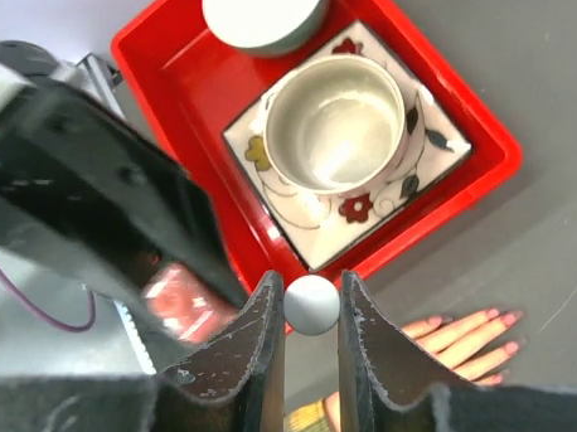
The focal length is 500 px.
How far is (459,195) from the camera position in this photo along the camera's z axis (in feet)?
1.403

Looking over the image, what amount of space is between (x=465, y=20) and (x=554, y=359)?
0.371 metres

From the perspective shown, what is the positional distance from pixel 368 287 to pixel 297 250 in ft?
0.280

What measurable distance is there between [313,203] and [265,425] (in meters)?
0.469

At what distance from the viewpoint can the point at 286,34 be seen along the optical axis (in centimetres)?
53.9

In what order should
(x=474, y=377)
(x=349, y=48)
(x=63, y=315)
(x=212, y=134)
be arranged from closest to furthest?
1. (x=474, y=377)
2. (x=349, y=48)
3. (x=212, y=134)
4. (x=63, y=315)

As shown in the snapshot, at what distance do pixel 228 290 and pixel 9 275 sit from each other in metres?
0.625

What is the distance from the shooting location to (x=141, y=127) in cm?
70.0

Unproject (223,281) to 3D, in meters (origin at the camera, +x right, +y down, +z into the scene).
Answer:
(-0.029, 0.030, 0.230)

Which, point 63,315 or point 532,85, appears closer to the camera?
point 532,85

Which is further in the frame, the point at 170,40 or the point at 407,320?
the point at 170,40

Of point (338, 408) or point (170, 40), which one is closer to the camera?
point (338, 408)

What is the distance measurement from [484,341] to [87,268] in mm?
362

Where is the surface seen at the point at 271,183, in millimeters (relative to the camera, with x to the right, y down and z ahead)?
(-18, -36, 553)

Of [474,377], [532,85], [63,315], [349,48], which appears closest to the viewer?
[474,377]

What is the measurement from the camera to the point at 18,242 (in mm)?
215

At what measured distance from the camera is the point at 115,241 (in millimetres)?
256

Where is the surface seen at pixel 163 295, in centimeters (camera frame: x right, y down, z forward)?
(-5.4, 3.5, 22.1)

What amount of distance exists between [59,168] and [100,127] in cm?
3.2

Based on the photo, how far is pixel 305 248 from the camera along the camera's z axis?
51.7 centimetres

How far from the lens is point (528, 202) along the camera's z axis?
0.474 metres

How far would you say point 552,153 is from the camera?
47.4cm

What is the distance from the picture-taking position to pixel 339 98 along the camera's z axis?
53.2 cm
